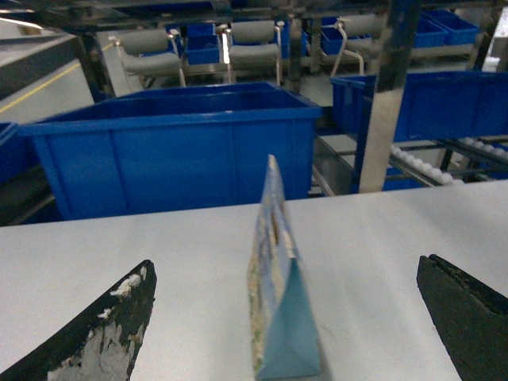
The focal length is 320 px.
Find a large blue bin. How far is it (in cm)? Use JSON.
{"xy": [144, 166], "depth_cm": 52.3}
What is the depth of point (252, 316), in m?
0.321
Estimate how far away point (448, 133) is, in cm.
92.4
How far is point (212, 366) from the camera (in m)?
0.288
